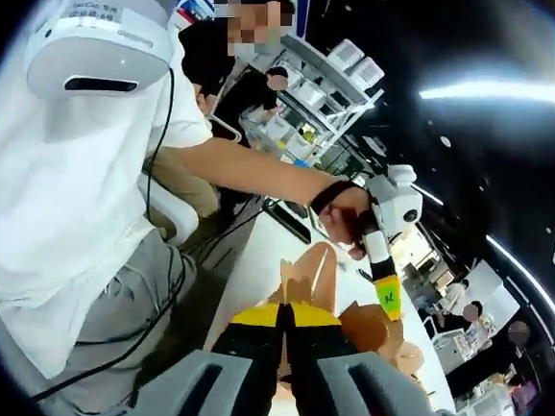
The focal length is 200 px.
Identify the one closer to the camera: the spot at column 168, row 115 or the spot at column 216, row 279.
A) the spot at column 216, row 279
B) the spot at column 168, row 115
B
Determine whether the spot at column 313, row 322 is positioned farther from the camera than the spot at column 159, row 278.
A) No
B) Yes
A
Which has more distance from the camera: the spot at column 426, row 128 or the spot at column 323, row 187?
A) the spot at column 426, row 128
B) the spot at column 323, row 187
A
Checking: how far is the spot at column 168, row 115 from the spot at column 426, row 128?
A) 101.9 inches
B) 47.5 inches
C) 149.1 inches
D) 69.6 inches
C
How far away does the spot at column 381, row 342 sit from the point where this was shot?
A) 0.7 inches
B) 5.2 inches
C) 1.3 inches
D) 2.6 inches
B
